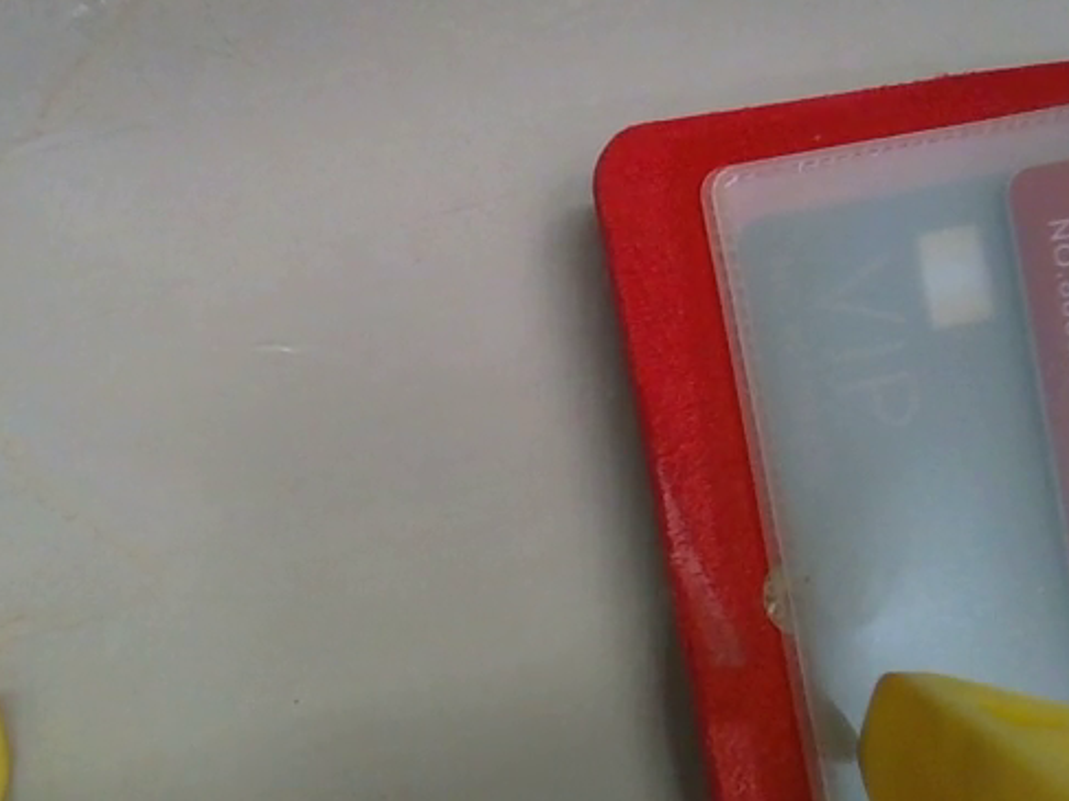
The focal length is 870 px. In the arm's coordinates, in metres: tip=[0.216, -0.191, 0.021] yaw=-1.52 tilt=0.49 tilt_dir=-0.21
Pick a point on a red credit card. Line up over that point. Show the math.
Red credit card: at (1063, 202)
Spot straight below the gripper: (419, 700)
Gap right in the picture ≈ 0.075 m
Gap up in the picture ≈ 0.056 m
Picture right, in the arm's axes = (cos(yaw), sin(yaw)) = (cos(-1.52), sin(-1.52)) = (0.051, -0.999)
Picture up, in the arm's axes = (-sin(yaw), cos(yaw)) = (0.999, 0.051)
Move = gap right · picture right + gap up · picture up = 0.075 · (0.051, -0.999) + 0.056 · (0.999, 0.051) = (0.060, -0.072) m
New position = tip + move = (0.216, -0.191) + (0.060, -0.072) = (0.276, -0.263) m
Distance to move = √(0.060² + (-0.072)²) = 0.094 m
Lined up before the move (within 0.02 m)? 0.094 ≥ 0.02, so no
